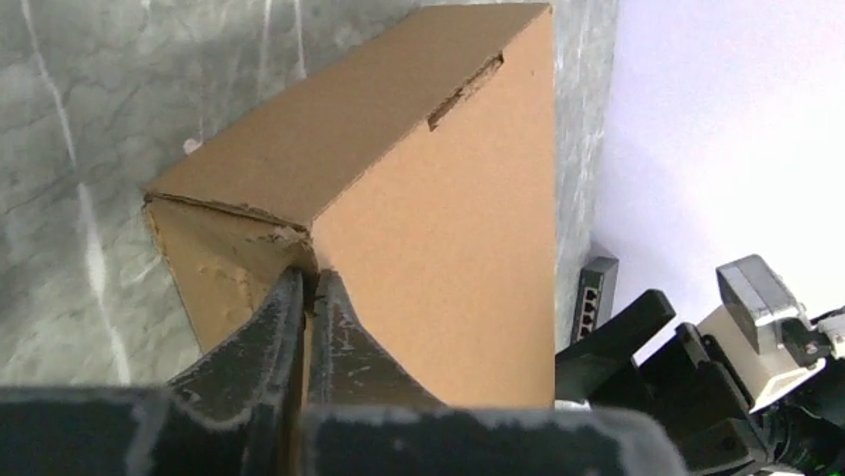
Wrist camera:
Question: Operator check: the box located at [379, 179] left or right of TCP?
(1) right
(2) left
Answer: (1) right

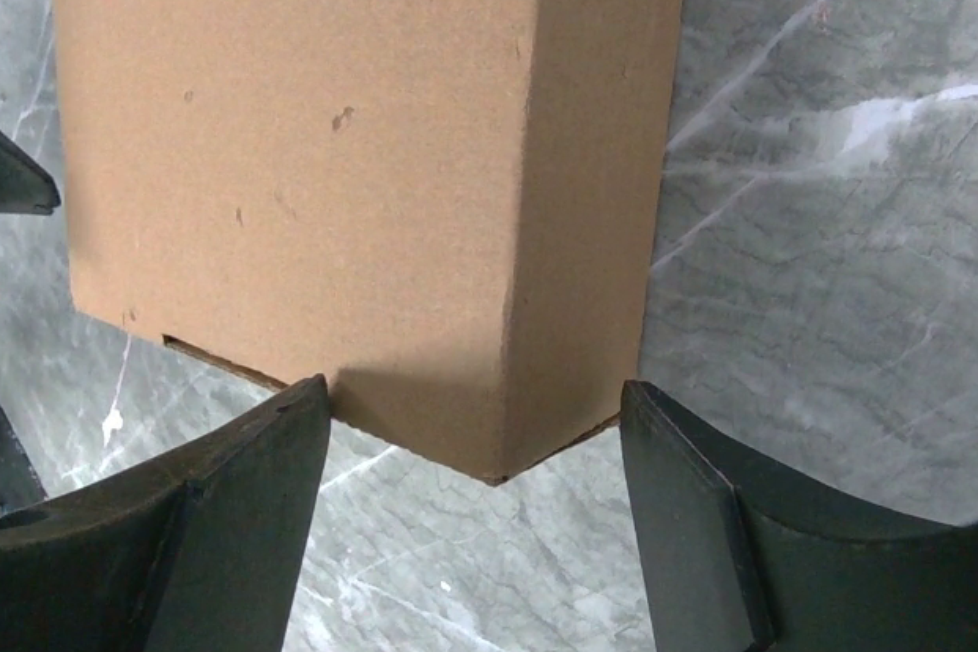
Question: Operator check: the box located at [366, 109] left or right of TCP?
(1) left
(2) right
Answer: (1) left

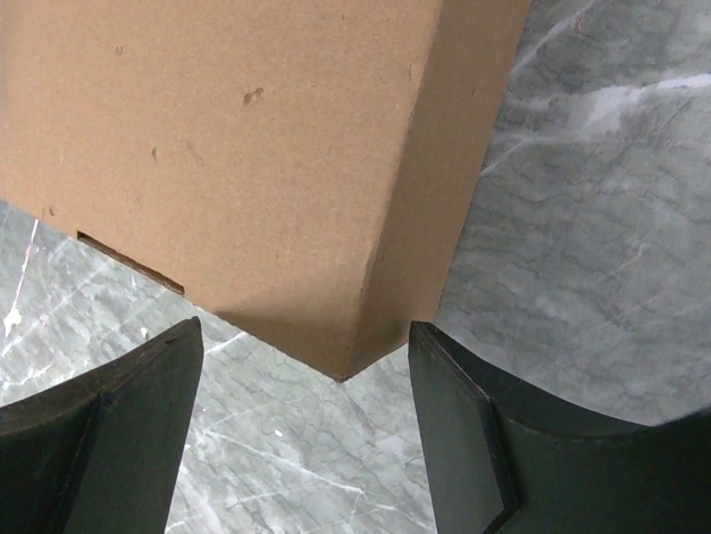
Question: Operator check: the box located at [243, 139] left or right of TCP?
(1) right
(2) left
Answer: (2) left

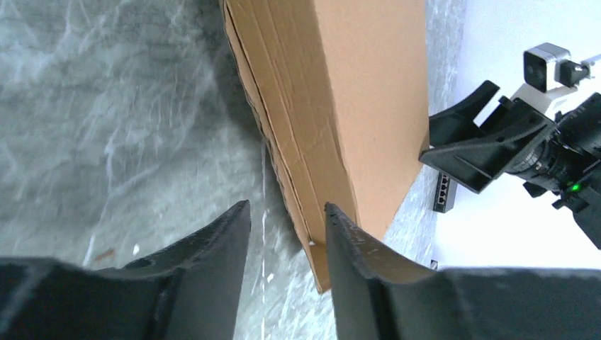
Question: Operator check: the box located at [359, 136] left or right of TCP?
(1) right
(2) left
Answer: (1) right

